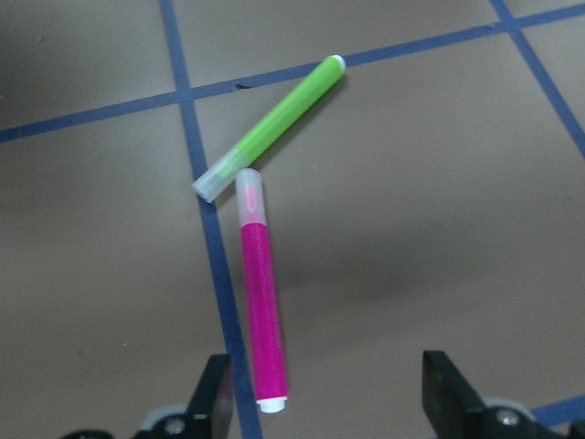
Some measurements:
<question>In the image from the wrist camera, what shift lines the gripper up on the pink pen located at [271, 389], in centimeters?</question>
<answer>left: 2.4 centimetres / down: 3.2 centimetres</answer>
